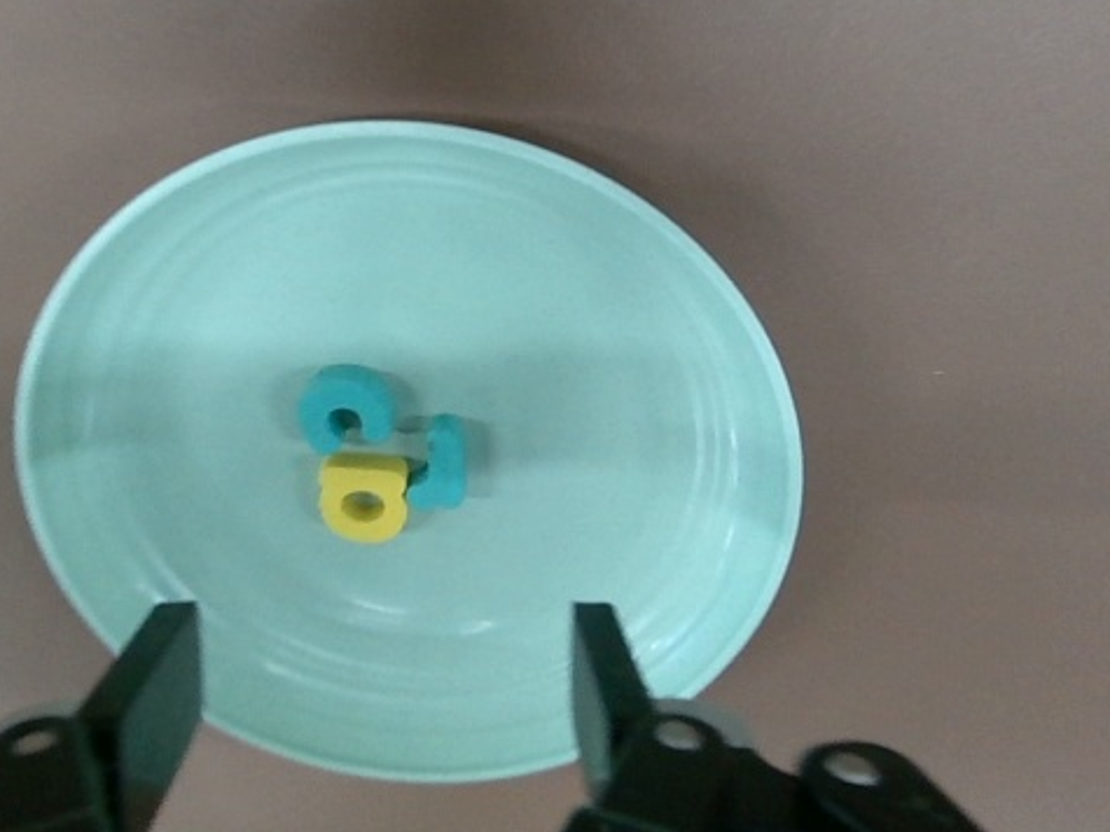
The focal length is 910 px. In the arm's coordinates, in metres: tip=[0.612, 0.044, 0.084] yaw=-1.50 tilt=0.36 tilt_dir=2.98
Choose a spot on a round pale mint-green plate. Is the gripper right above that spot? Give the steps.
Round pale mint-green plate: pixel (531, 302)
Where the gripper would land: (429, 400)
Offset right in the image ≈ 0.026 m
Offset up in the image ≈ 0.029 m
Image right, in the arm's axes = (cos(yaw), sin(yaw)) = (cos(-1.50), sin(-1.50)) = (0.071, -0.997)
Image up, in the arm's axes = (-sin(yaw), cos(yaw)) = (0.997, 0.071)
Move = offset right × image right + offset up × image up = 0.026 × (0.071, -0.997) + 0.029 × (0.997, 0.071) = (0.031, -0.024) m
New position = tip + move = (0.612, 0.044) + (0.031, -0.024) = (0.643, 0.020) m
Length of the move = √(0.031² + (-0.024)²) = 0.039 m
Lined up (within 0.02 m)? 0.039 ≥ 0.02, so no
